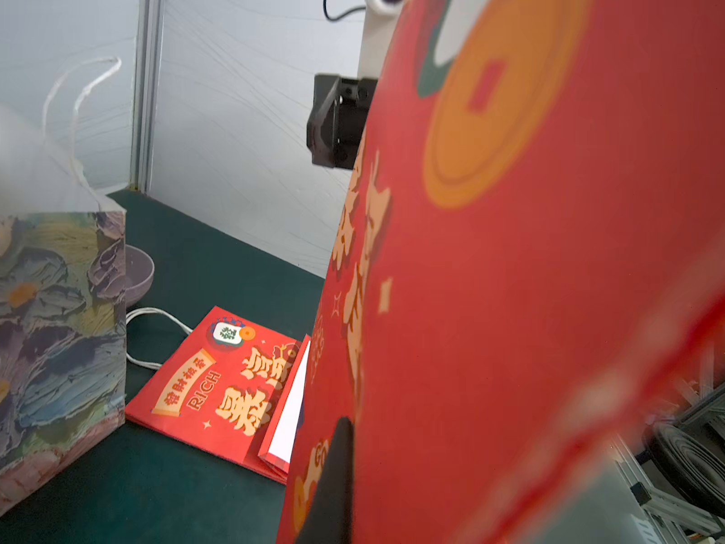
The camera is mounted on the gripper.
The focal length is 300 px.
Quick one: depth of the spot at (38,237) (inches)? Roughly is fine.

8 inches

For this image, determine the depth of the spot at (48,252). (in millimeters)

201 millimeters

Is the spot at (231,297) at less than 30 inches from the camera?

yes

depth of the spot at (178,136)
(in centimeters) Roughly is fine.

70 centimeters

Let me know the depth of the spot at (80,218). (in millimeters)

203 millimeters

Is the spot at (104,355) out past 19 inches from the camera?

no

